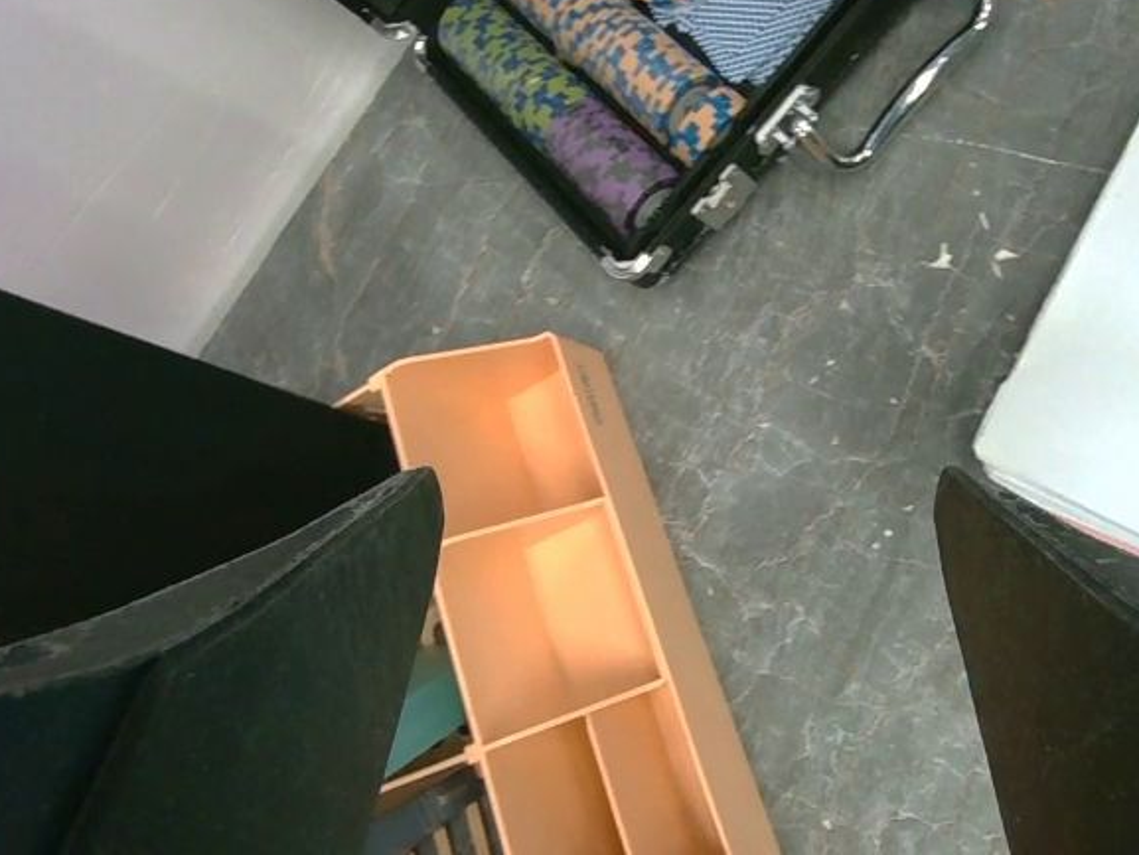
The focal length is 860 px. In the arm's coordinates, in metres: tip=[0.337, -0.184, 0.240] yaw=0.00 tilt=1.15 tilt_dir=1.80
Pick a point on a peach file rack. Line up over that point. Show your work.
Peach file rack: at (607, 751)
Spot straight below the gripper: (943, 531)
Gap right in the picture ≈ -0.126 m
Gap up in the picture ≈ -0.084 m
Picture right, in the arm's axes = (cos(yaw), sin(yaw)) = (cos(0.00), sin(0.00)) = (1.000, 0.000)
Picture up, in the arm's axes = (-sin(yaw), cos(yaw)) = (0.000, 1.000)
Move = gap right * picture right + gap up * picture up = -0.126 * (1.000, 0.000) + (-0.084) * (0.000, 1.000) = (-0.126, -0.084) m
Target = tip + move = (0.337, -0.184) + (-0.126, -0.084) = (0.211, -0.268) m
Length of the move = sqrt((-0.126)^2 + (-0.084)^2) = 0.151 m
Lined up to begin with (within 0.02 m)? 0.151 >= 0.02, so no
